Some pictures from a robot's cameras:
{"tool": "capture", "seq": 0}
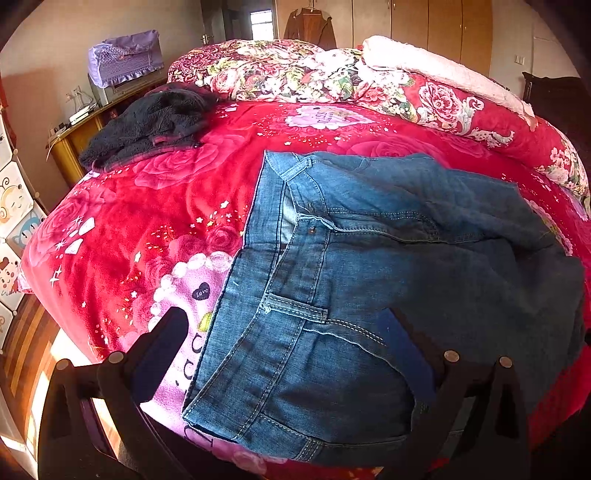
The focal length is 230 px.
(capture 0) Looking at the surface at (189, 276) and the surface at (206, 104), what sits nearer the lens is the surface at (189, 276).
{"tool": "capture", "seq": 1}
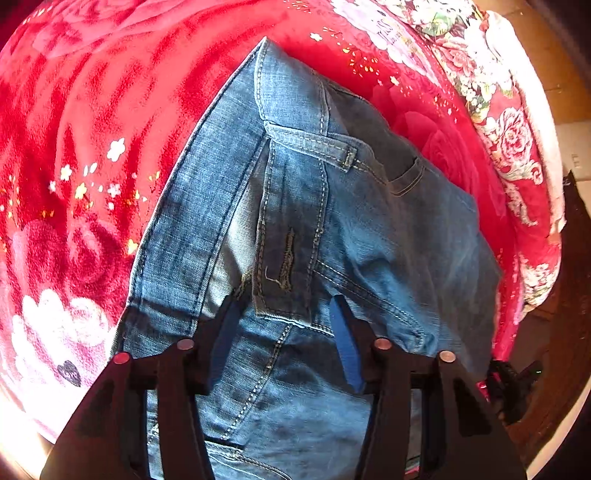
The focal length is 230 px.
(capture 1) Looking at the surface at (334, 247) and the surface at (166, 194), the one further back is the surface at (334, 247).
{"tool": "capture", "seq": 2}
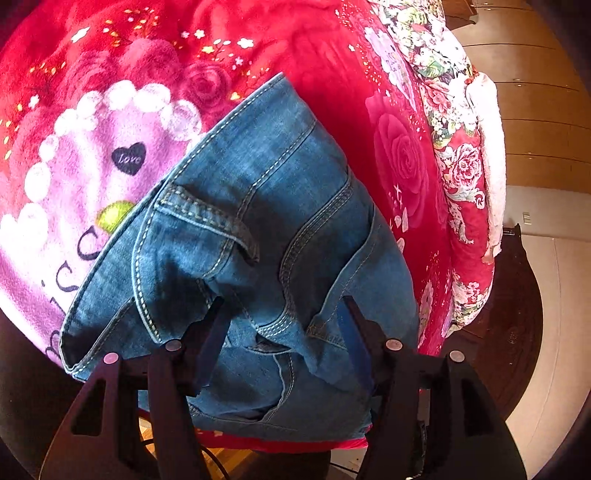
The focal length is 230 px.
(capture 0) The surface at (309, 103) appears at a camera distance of 60.3 centimetres.
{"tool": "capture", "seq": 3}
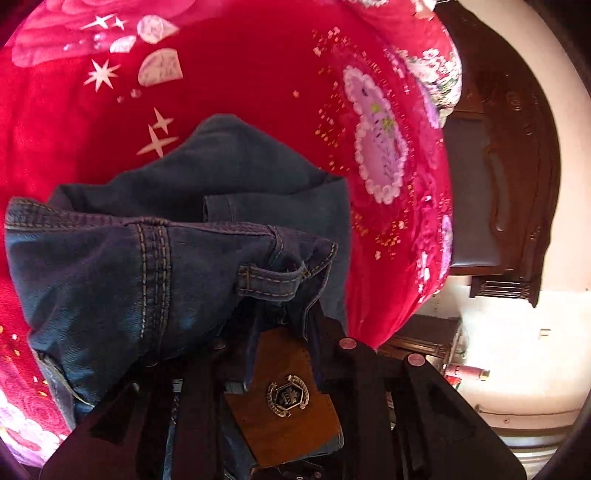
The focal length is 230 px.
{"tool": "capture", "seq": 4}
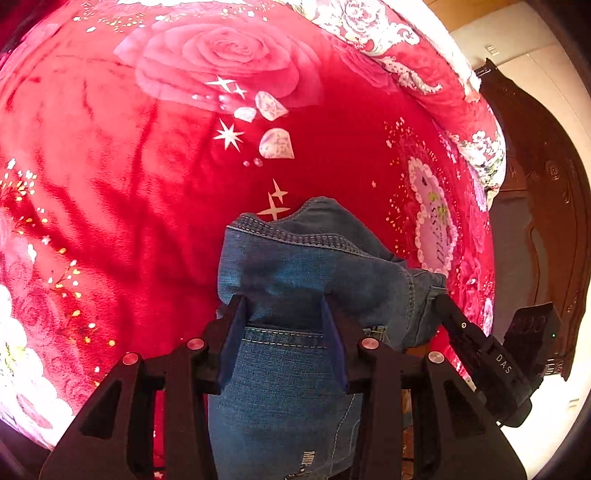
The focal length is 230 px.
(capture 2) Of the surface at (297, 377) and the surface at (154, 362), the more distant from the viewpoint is the surface at (297, 377).
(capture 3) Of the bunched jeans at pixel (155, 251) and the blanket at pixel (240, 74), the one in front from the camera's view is the bunched jeans.
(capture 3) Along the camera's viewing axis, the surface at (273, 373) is 10.5 centimetres out.
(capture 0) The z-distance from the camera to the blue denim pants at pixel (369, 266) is 19.1 centimetres.
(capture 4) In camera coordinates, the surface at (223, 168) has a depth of 15.9 centimetres.
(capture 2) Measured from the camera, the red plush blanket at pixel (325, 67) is 19.0 centimetres away.
